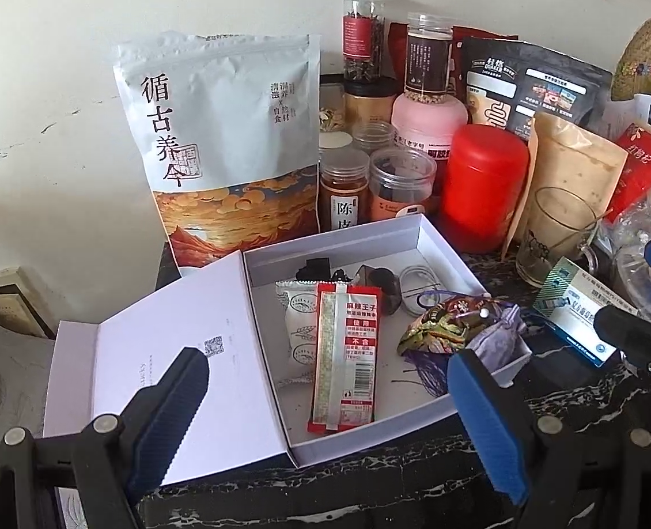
Q1. Which sits closer to the camera, the surface at x=581, y=147 or the surface at x=276, y=65, in this frame?
A) the surface at x=581, y=147 B) the surface at x=276, y=65
A1. B)

Q2. How far is the surface at x=173, y=348 away from the surface at x=581, y=147?
A) 0.27m B) 0.52m C) 0.07m D) 0.14m
A2. B)

Q3. At what distance from the camera does the surface at x=173, y=348 appear?
A) 0.66m B) 0.32m
A3. B)

Q4. farther from camera: the surface at x=467, y=344 or the surface at x=290, y=22?
A) the surface at x=290, y=22 B) the surface at x=467, y=344
A4. A)

Q5. How far is the surface at x=402, y=196 from me, looking through this camera?
A) 0.82m B) 0.41m
A5. B)

Q6. please estimate depth for the surface at x=486, y=231
A) 0.06m B) 0.22m C) 0.43m D) 0.11m
A6. C)

Q7. What's the spatial distance between the surface at x=467, y=344 and the surface at x=402, y=196?
A) 0.32m B) 0.20m C) 0.13m
A7. B)

Q8. The surface at x=276, y=65 to the surface at x=290, y=22, how far?
A) 0.21m B) 0.12m C) 0.06m D) 0.38m
A8. A)

